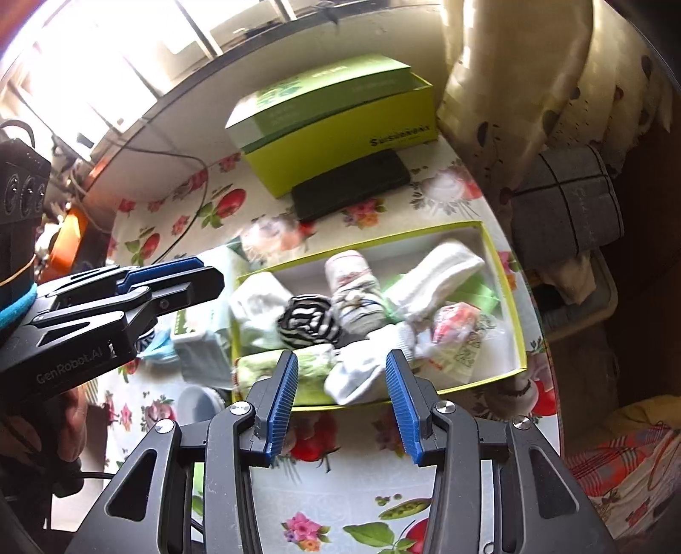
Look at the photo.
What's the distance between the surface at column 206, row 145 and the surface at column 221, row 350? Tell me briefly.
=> I'd say 17.4 in.
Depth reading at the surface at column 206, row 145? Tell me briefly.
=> The surface at column 206, row 145 sits about 17.3 in away.
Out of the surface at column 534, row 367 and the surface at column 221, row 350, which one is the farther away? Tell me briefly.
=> Looks like the surface at column 221, row 350.
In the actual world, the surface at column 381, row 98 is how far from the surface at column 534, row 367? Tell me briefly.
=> Roughly 13.8 in in a straight line.
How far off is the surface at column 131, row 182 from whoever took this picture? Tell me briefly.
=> The depth is 17.7 in.
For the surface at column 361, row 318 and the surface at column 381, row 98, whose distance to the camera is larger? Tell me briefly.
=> I'd go with the surface at column 381, row 98.
